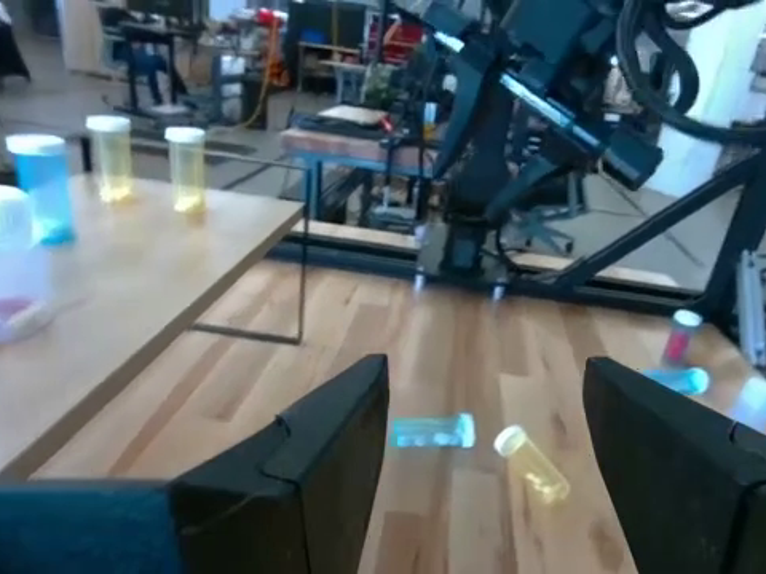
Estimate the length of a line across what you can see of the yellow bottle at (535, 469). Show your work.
Physical size ≈ 6.5 cm
Endpoints: (503, 433), (562, 500)
Size in pixels = sqrt((562 - 503)^2 + (500 - 433)^2) = 89 px
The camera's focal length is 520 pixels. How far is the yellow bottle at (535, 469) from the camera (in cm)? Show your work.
Distance = focal length * physical size / size in pixels = 520 * 6.5 / 89 = 38.0 cm
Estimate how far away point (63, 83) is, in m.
5.087
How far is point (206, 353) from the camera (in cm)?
48.7
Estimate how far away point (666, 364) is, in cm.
59.6
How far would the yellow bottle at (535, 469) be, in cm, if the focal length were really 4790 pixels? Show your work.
Distance = focal length * physical size / size in pixels = 4790 * 6.5 / 89 = 349.8 cm
